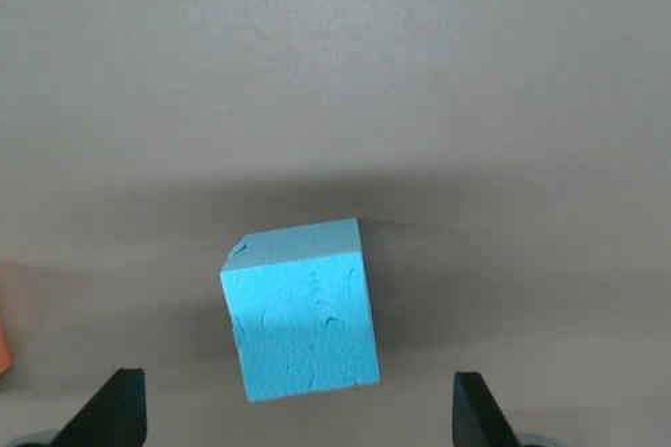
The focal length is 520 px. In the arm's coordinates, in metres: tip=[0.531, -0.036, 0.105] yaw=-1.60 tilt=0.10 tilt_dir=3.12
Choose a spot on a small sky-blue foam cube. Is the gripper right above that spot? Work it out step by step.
Small sky-blue foam cube: at (295, 291)
Where the gripper would land: (309, 315)
Gap right in the picture ≈ -0.004 m
Gap up in the picture ≈ 0.011 m
Picture right, in the arm's axes = (cos(yaw), sin(yaw)) = (cos(-1.60), sin(-1.60)) = (-0.029, -1.000)
Picture up, in the arm's axes = (-sin(yaw), cos(yaw)) = (1.000, -0.029)
Move = gap right × picture right + gap up × picture up = -0.004 × (-0.029, -1.000) + 0.011 × (1.000, -0.029) = (0.011, 0.004) m
Goal = tip + move = (0.531, -0.036) + (0.011, 0.004) = (0.542, -0.032) m
Length of the move = √(0.011² + 0.004²) = 0.012 m
Lined up (within 0.02 m)? 0.012 < 0.02, so yes
